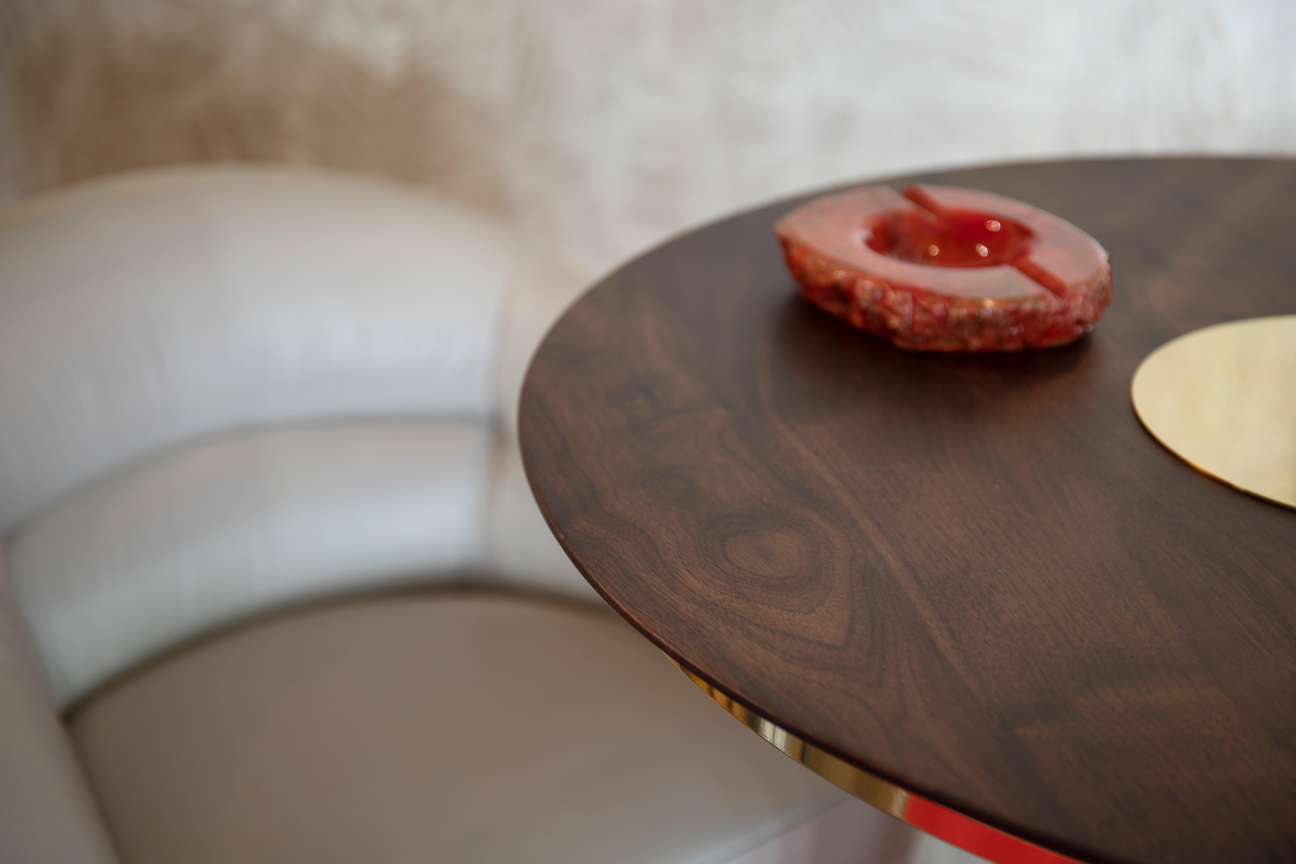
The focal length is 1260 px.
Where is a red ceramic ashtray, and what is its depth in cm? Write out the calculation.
Position in the image: (946, 268)
Edges: (780, 240), (1110, 292)
Size in the image = √((1110 − 780)² + (292 − 240)²) = 334 px
Actual size ≈ 15.0 cm
Depth = focal length × actual size / size in the image = 1260 × 15.0 / 334 = 56.6 cm
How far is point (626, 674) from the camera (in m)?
0.654
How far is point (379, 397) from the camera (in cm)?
75.6
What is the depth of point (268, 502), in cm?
71.0
